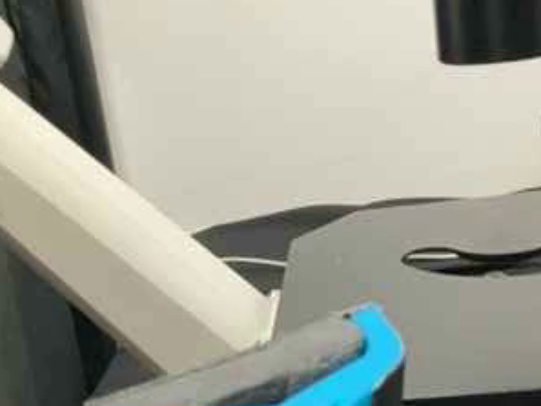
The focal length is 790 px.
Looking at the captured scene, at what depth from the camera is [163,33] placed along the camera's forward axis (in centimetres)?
104.7

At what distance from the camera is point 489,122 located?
1006mm

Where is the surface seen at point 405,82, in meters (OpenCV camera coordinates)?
(0.171, -0.153, 1.010)

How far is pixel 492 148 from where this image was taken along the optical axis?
3.326ft

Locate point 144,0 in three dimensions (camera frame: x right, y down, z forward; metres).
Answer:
(-0.162, -0.261, 1.040)

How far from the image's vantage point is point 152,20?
1.045 m

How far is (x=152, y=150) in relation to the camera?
109.4 cm

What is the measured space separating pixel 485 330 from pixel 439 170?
801 millimetres

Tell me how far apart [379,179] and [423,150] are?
6.9cm

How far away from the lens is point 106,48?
1.066 m

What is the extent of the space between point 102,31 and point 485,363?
91.8 cm

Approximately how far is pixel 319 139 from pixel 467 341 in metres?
0.815

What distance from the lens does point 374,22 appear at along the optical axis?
0.995m

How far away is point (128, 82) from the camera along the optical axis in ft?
3.523

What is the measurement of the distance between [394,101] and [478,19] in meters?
0.767

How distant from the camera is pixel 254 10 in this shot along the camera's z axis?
1.017 meters

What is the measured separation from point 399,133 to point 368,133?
4.0 centimetres

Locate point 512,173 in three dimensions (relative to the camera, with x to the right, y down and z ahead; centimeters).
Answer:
(31.1, -3.7, 101.8)

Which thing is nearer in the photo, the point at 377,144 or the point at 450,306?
the point at 450,306

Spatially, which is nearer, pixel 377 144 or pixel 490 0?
pixel 490 0
